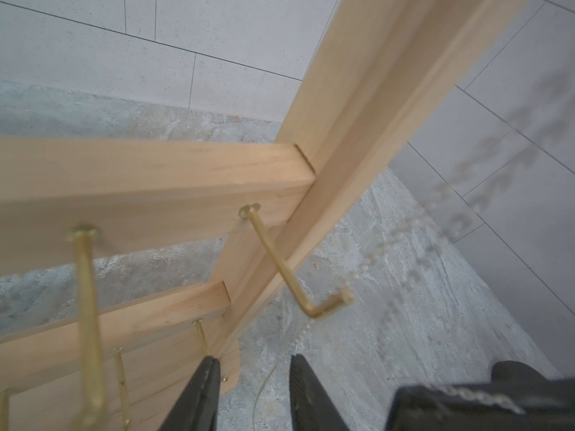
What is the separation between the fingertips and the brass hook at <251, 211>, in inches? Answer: 2.3
